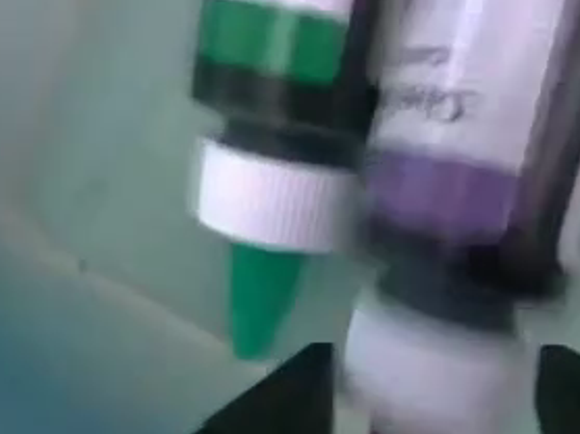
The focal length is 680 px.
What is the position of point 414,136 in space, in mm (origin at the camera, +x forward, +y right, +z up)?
(93, 17, 11)

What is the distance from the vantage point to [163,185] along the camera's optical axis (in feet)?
0.455

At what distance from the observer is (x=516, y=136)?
8.7cm

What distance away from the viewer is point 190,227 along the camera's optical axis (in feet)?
0.463

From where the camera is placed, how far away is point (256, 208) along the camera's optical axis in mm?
106

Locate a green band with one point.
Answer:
(269,36)

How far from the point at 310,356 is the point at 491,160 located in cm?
3.8

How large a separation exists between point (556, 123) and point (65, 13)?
9.9cm

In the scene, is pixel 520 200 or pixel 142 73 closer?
pixel 520 200

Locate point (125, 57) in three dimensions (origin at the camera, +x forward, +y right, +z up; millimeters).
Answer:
(136, -31, 31)

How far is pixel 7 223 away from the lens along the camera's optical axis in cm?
14.9

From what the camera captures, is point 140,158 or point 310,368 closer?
point 310,368

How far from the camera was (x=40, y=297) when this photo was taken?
0.147m

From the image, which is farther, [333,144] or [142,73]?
[142,73]

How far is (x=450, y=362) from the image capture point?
0.096 m

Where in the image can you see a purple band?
[445,196]

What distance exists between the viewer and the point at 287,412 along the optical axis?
7.8 centimetres

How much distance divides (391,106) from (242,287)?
43 millimetres
